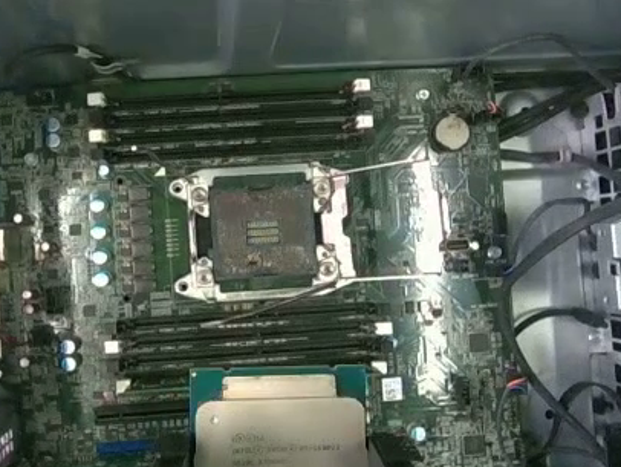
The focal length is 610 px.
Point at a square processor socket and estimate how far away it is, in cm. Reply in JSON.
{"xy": [268, 239], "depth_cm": 34.7}
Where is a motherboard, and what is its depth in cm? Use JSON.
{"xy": [173, 228], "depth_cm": 34.8}
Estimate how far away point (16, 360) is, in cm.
33.9
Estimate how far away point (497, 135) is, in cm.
36.0
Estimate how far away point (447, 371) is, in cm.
35.2
